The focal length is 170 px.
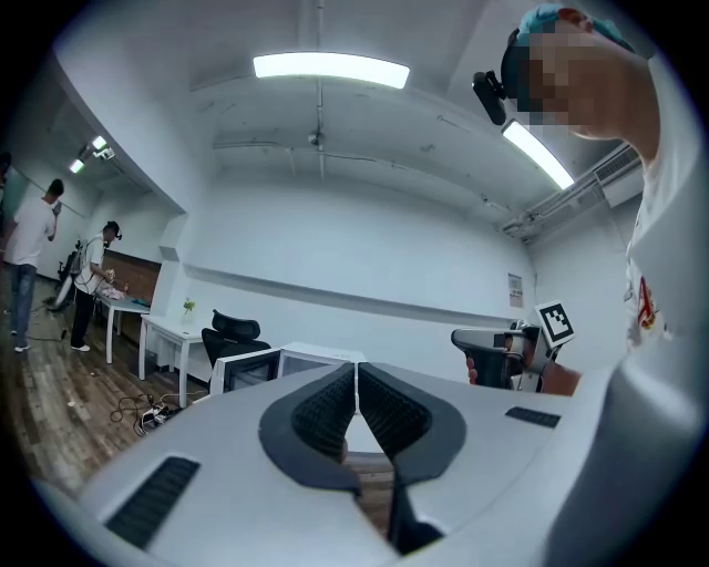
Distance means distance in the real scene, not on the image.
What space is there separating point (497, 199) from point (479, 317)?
1.784 m

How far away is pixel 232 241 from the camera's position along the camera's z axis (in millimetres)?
1813

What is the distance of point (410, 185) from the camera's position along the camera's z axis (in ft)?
6.967

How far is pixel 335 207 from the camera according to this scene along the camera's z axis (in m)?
2.055

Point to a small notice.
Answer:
(516, 289)

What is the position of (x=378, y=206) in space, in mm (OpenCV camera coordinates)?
(323, -1043, 2127)

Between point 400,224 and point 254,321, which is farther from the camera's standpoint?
point 400,224

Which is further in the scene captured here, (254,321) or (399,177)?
(399,177)

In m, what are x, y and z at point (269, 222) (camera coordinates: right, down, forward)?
(-1.074, -0.782, 1.919)

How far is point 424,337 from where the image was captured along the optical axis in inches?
75.61

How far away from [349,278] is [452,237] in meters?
1.615

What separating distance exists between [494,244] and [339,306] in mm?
2682

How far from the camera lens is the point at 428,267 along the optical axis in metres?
2.002

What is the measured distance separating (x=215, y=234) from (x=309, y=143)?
1.712m

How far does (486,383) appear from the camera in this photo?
0.191 m

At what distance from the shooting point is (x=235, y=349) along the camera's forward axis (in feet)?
3.063

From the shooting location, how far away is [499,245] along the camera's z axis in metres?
2.269

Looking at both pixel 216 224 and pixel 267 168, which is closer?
pixel 216 224
